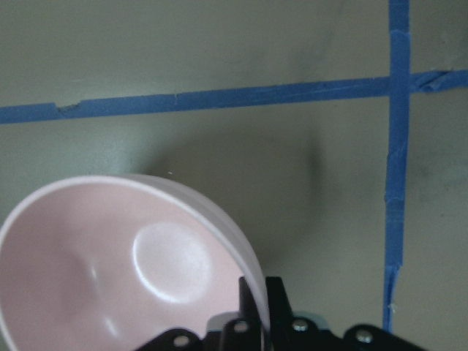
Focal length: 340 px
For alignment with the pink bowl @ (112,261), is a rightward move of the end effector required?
no

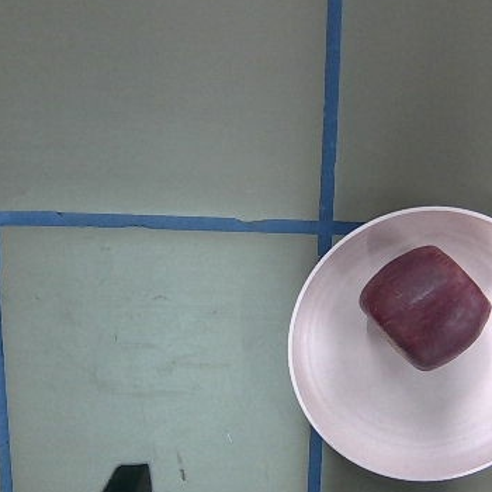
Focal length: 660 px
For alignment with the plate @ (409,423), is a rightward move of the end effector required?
yes

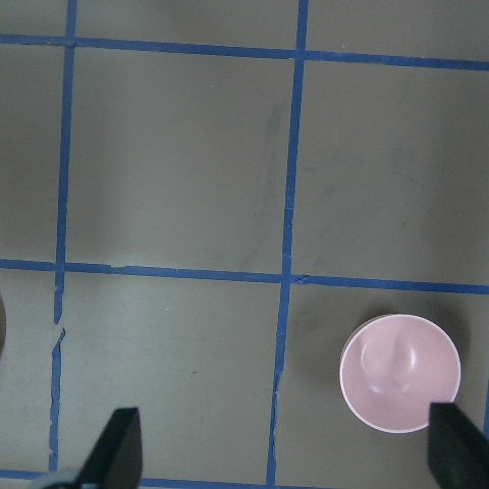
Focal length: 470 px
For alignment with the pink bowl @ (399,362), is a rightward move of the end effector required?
yes

